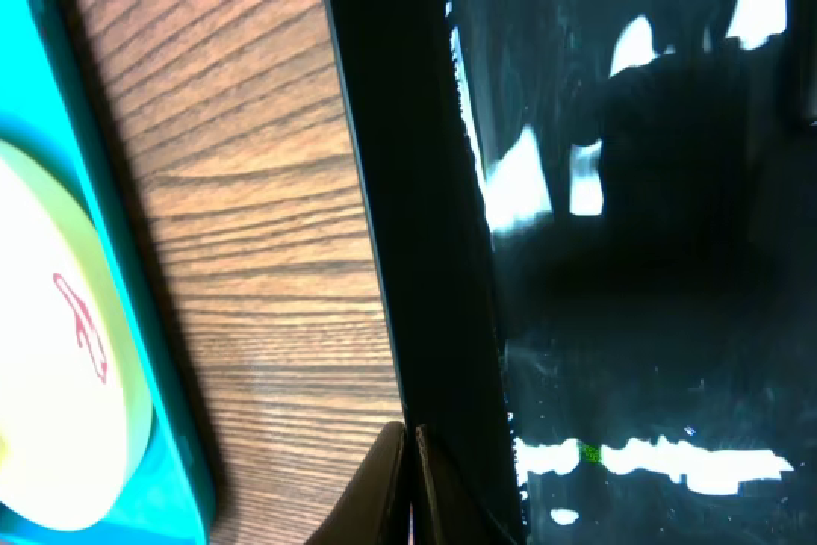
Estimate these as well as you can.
Operator: how far is the teal tray at (5, 74) off the gripper centerline, left or right? (in mm) Digits only. Use signs: + is right.
Robot: -159
Operator: I'm the arm. In my wrist camera, how far is the teal tray at (5, 74) above or below where I'm pointing? (in mm) Digits only. Positive means down.
Robot: -62
Operator: Tell me the along-axis distance from the gripper's tips to the teal tray at (5, 74). (in mm) Digits only.
Robot: 132
